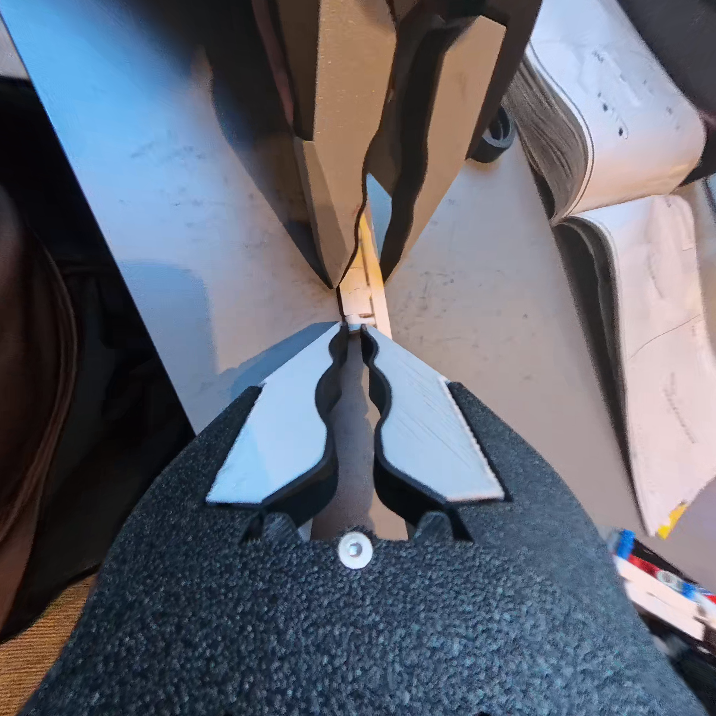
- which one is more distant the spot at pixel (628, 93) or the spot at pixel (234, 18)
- The farther one is the spot at pixel (628, 93).
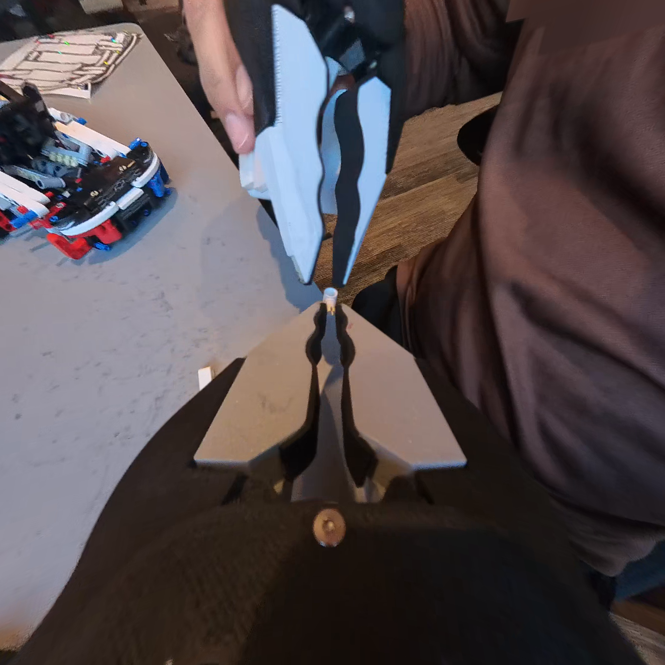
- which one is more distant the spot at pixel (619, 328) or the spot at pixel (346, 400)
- The farther one is the spot at pixel (619, 328).
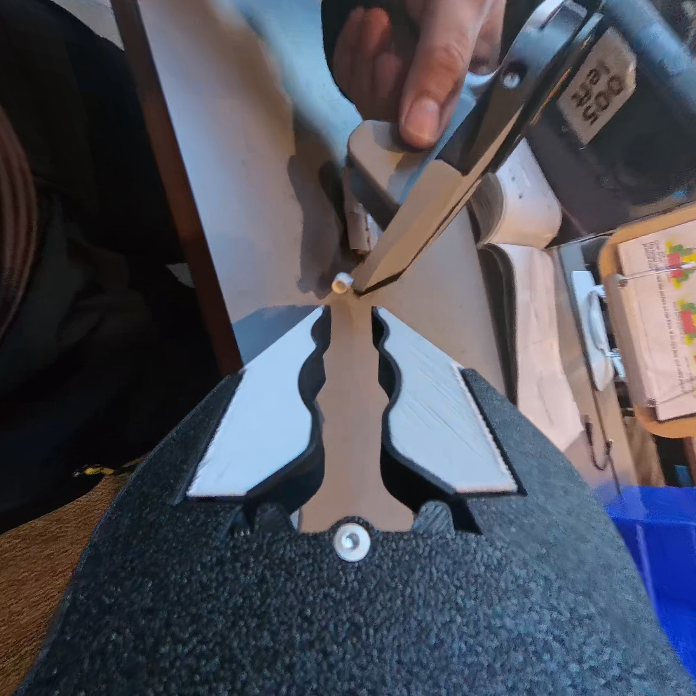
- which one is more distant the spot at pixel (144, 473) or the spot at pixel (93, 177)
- The farther one is the spot at pixel (93, 177).
